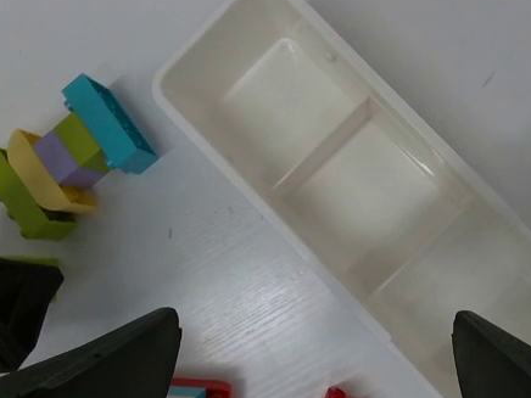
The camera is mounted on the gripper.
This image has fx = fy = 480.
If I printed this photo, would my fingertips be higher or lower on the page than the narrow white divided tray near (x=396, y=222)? lower
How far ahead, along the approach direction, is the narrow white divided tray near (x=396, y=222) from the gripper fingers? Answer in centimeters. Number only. 14.1
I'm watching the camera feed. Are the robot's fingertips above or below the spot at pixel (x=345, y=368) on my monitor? above
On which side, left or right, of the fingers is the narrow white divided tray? right
